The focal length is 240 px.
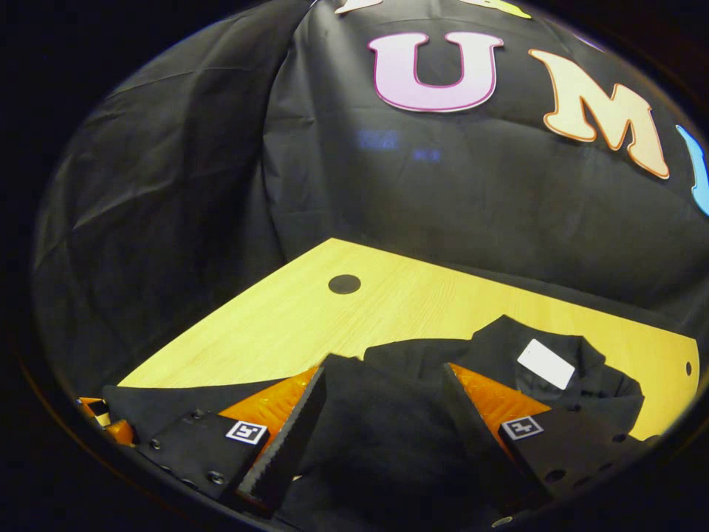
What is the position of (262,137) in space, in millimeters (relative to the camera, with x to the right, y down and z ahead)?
(-308, -481, 652)

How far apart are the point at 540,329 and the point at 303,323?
334mm

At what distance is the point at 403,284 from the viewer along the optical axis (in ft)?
1.24

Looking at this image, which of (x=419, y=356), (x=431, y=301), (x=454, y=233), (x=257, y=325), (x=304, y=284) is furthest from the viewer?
(x=454, y=233)

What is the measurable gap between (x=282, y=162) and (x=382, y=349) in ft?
2.22

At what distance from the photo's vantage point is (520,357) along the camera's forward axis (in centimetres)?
22.1

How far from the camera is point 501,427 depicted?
0.06 meters

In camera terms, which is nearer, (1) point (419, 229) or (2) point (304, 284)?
(2) point (304, 284)

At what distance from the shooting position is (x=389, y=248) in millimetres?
599

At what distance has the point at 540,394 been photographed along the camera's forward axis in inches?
6.58

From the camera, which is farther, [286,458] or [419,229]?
[419,229]

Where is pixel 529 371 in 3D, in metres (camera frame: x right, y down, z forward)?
(0.199, 0.133, 0.201)

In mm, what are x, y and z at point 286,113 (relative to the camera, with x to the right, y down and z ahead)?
(-212, -519, 572)

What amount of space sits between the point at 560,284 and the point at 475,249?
0.22m

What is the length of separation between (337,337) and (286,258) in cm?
62.3

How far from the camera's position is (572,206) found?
0.32 metres

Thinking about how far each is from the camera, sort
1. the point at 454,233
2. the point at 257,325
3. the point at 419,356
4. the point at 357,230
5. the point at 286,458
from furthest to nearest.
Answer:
the point at 357,230 > the point at 454,233 > the point at 257,325 > the point at 419,356 > the point at 286,458

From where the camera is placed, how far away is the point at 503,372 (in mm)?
199

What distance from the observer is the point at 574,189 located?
30.1 centimetres

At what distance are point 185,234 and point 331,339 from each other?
2.005ft

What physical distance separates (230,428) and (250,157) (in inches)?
32.55

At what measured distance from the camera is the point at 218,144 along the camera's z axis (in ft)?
1.74

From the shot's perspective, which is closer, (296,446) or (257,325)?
(296,446)
